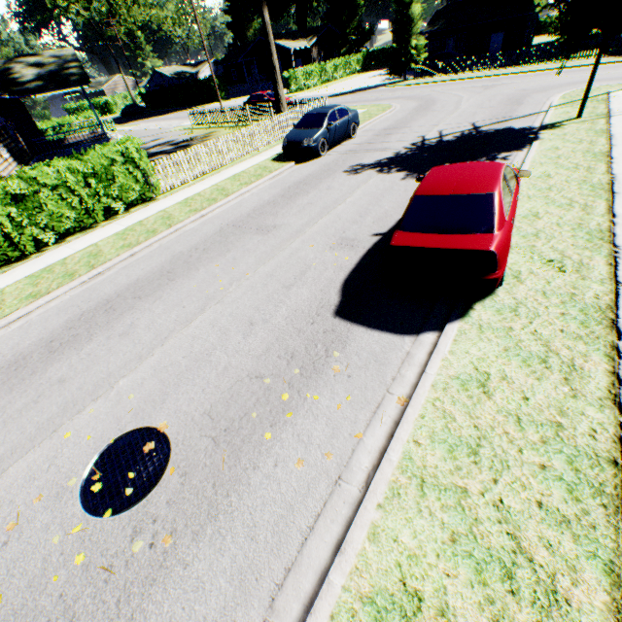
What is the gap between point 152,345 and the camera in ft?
19.4

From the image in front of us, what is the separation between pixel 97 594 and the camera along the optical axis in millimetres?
3102

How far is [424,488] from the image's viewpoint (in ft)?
10.8

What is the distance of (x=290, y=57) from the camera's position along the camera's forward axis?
167 ft

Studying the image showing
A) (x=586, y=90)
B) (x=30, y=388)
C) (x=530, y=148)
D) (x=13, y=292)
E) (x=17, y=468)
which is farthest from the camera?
(x=586, y=90)

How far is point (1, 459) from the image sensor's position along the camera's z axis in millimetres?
4477

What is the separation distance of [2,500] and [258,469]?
132 inches

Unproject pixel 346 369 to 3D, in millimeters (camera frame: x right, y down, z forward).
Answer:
(544, 902, 4773)

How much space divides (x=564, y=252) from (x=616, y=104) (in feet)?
44.0

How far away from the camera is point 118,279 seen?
8.21 metres

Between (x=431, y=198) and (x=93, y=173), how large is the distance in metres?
12.9

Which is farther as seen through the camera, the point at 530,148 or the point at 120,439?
the point at 530,148

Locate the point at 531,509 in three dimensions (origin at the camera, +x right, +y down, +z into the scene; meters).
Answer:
(2.13, 1.92, 3.01)

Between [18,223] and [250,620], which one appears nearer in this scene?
[250,620]

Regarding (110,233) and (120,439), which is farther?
(110,233)

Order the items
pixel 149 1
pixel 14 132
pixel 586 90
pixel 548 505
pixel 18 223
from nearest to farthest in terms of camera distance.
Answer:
pixel 548 505, pixel 18 223, pixel 586 90, pixel 14 132, pixel 149 1

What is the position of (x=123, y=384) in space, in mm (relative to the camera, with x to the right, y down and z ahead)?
(-3154, 1237, 5242)

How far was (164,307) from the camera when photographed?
6.83 m

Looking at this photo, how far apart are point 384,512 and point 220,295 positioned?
517 cm

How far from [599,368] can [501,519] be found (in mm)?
2503

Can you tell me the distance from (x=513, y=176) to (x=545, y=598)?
670 centimetres

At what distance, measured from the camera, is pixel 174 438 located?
430 cm

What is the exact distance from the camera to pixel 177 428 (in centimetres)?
443
